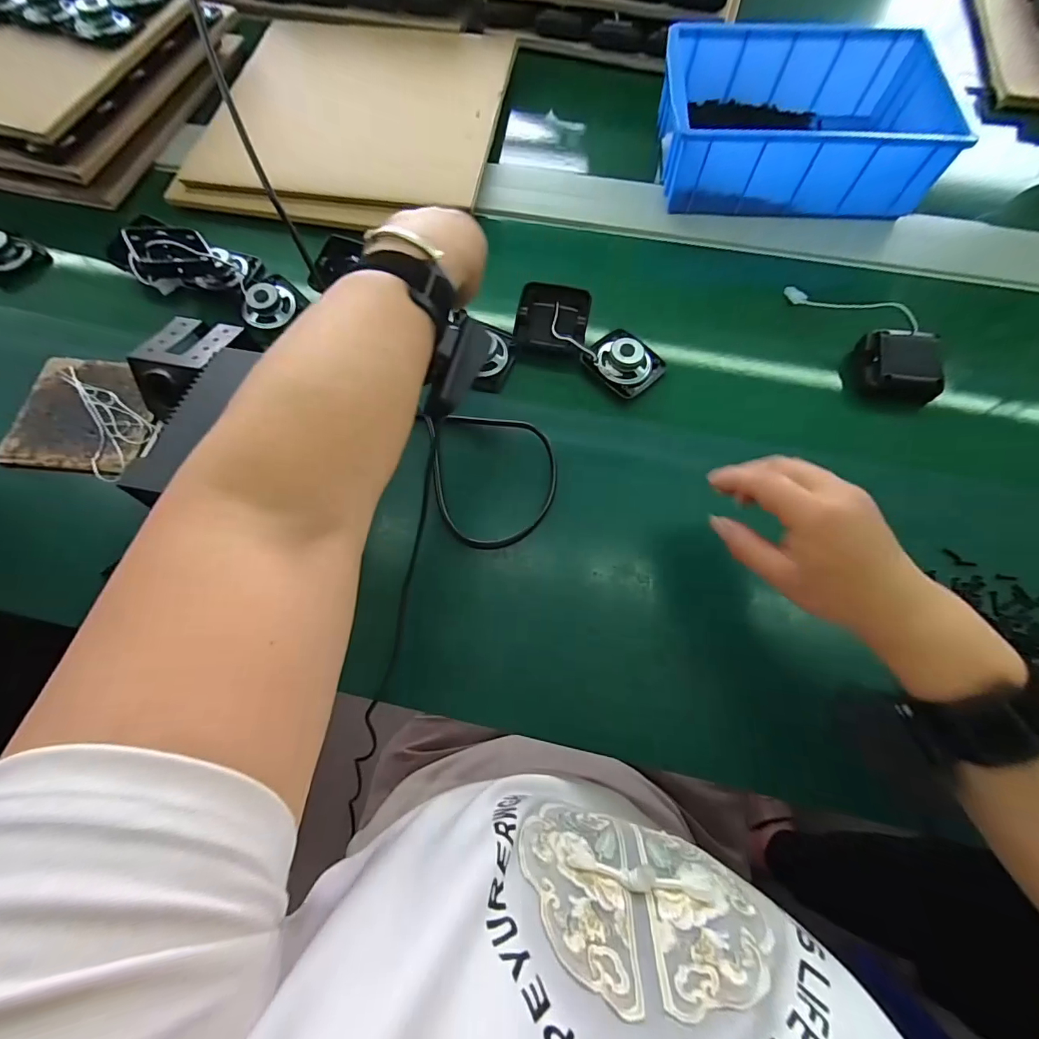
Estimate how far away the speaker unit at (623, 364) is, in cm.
44.7
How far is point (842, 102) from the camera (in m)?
0.466
